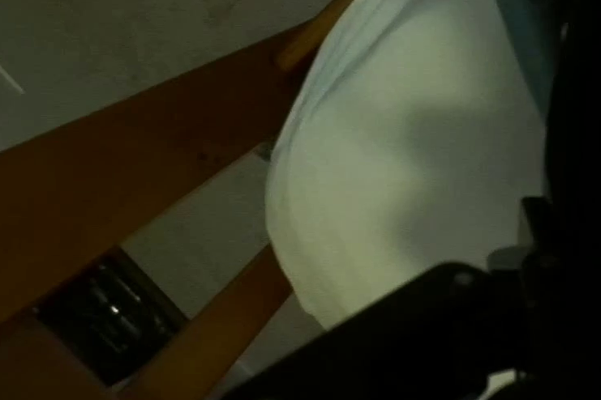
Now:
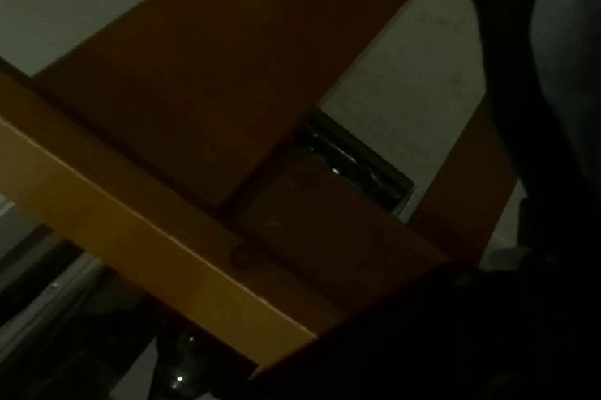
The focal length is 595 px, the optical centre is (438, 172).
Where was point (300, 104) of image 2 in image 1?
[46, 282]
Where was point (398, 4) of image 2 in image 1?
[165, 206]
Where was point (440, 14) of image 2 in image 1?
[258, 175]
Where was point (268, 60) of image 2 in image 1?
[29, 242]
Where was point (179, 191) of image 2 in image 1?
out of view
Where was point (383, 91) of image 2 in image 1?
[187, 233]
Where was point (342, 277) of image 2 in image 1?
out of view
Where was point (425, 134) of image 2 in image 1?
[222, 283]
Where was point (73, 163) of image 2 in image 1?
out of view
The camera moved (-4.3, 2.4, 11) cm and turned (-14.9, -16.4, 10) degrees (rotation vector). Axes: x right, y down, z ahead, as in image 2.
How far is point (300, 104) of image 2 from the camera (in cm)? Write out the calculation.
Same point in image 1: (46, 282)
Lens distortion: small
Without the rotation = (46, 282) rotated by (14.9, 16.4, -10) degrees = (270, 165)
Disparity in y = 165 - 104 = 61 px
Pixels from centre = 165 - 172 = -7 px
Depth = (focal length * move down - pixels from centre * move ahead) / disparity = (595 * 2.4 - (-7) * 11) / 61 = (1428 - (-77)) / 61 = 1505 / 61 = 24.7 cm
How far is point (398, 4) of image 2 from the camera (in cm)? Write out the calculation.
Same point in image 1: (165, 206)
Lens distortion: small
Without the rotation = (165, 206) rotated by (14.9, 16.4, -10) degrees = (346, 83)
Disparity in y = 83 - 4 = 79 px
Pixels from centre = 83 - 172 = -89 px
Depth = (focal length * move down - pixels from centre * move ahead) / disparity = (595 * 2.4 - (-89) * 11) / 79 = (1428 - (-979)) / 79 = 2407 / 79 = 30.5 cm
